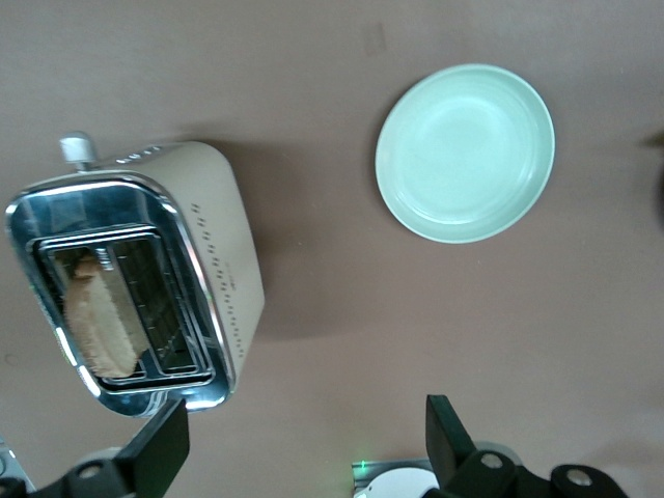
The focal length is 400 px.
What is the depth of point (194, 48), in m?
0.429
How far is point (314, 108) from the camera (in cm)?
45.4
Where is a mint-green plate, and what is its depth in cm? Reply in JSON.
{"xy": [464, 153], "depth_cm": 46.6}
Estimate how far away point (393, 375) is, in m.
0.612
